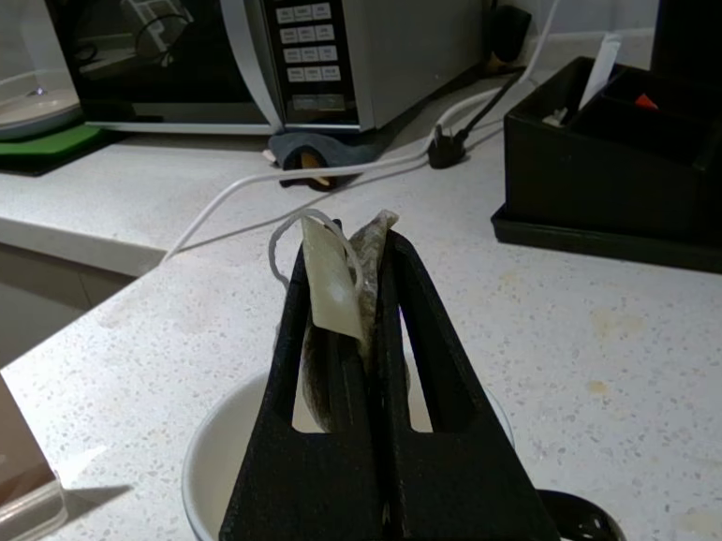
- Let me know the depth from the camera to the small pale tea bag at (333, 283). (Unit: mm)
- 97 mm
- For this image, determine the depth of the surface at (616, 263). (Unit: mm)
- 400 mm
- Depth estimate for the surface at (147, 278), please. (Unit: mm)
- 456 mm
